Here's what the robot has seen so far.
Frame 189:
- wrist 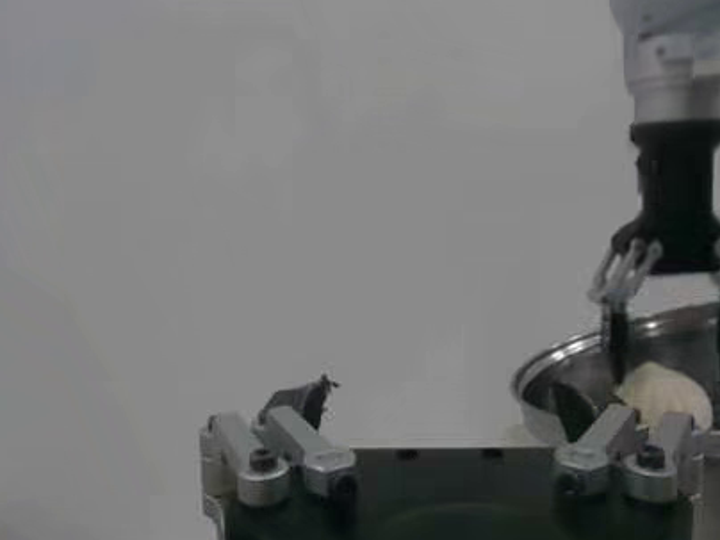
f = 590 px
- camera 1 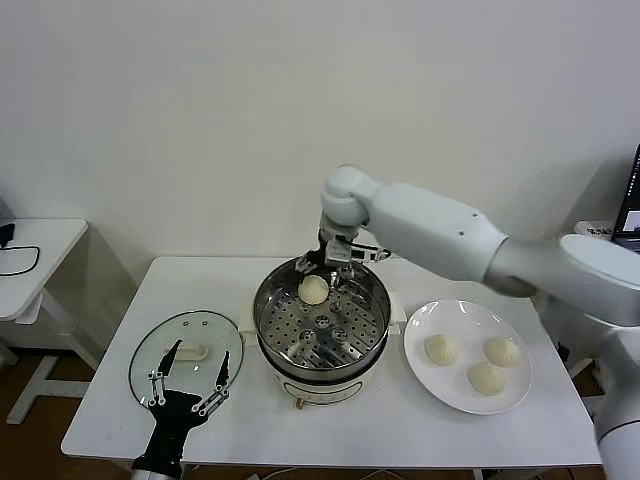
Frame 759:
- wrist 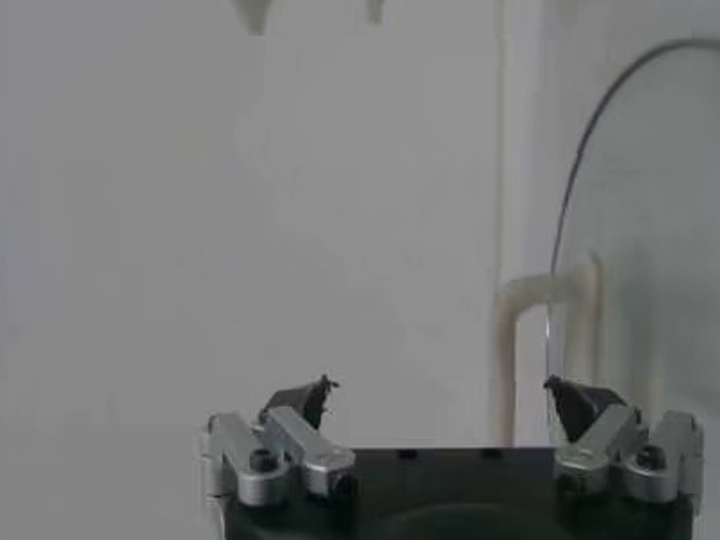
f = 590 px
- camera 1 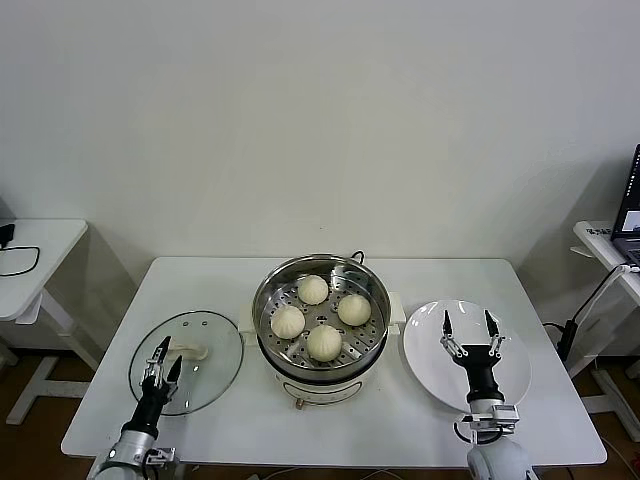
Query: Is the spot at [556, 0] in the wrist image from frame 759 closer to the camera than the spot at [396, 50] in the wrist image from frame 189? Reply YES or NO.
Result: YES
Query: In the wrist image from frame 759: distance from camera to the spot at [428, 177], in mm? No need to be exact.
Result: around 617 millimeters
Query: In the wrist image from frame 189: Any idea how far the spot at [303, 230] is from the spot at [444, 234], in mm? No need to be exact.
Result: around 165 millimeters
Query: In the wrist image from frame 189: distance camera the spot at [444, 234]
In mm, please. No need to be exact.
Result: around 687 millimeters
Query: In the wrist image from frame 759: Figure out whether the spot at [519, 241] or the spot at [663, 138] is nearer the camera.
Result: the spot at [663, 138]
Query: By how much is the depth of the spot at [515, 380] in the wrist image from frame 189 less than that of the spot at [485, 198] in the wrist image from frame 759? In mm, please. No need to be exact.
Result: 218 millimeters
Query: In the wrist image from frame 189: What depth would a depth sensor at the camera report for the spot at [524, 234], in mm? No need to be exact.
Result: around 683 millimeters
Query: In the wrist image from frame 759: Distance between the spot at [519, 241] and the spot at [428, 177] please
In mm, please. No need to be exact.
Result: around 145 millimeters
